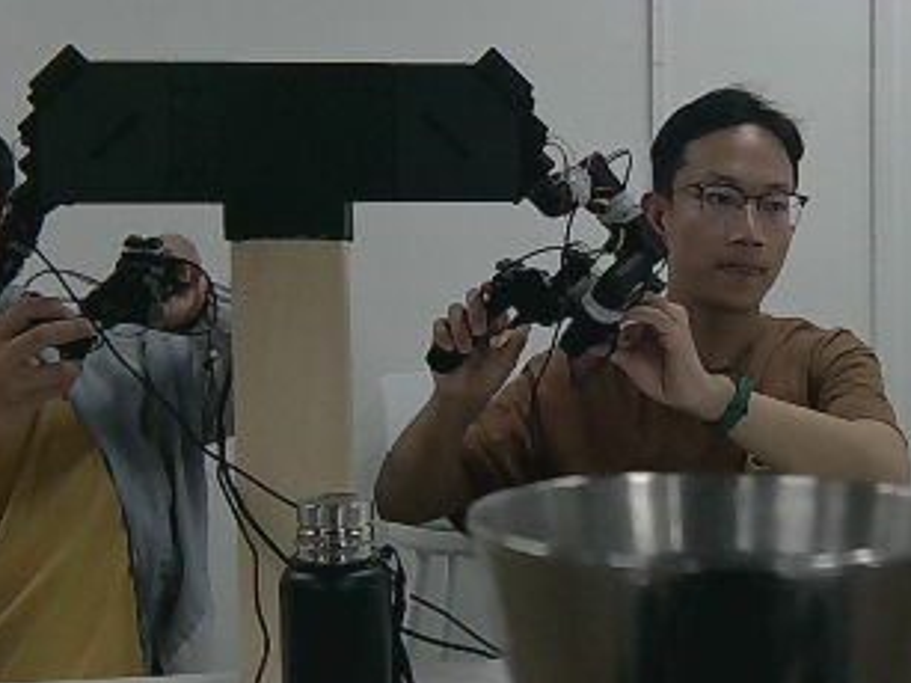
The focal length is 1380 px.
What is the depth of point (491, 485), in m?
1.686
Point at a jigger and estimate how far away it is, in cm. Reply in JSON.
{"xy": [728, 639], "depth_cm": 13.7}
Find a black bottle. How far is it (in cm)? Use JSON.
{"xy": [339, 586], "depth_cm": 86.5}
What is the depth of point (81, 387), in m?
1.526
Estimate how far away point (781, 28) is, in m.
2.561
